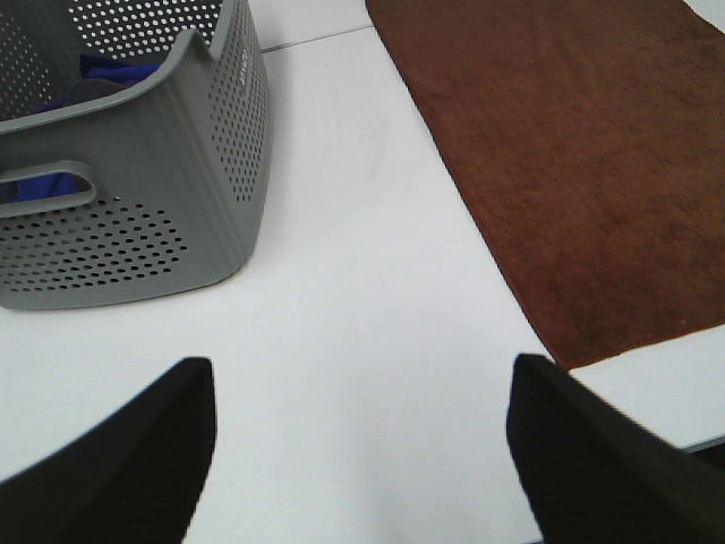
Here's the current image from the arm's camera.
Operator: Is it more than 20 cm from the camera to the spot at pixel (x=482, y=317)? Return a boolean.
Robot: True
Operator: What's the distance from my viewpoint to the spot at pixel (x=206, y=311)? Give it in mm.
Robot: 455 mm.
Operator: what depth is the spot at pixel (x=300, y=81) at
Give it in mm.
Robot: 648 mm.
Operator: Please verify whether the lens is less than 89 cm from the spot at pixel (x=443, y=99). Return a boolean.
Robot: True
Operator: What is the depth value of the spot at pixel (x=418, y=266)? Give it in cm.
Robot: 45 cm.
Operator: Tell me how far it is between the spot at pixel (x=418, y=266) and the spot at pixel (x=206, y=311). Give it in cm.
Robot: 18 cm.
